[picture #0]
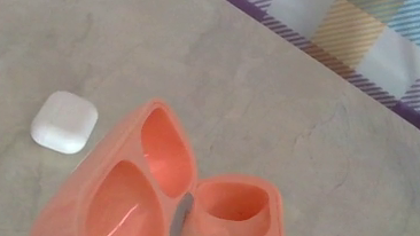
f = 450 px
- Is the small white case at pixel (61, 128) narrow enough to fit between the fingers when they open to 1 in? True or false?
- false
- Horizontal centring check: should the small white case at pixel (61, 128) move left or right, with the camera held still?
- right
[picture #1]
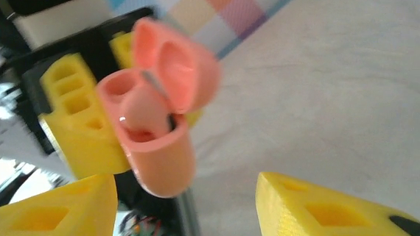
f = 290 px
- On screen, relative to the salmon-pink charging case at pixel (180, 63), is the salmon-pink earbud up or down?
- down
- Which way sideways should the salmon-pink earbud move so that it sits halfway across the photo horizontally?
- right
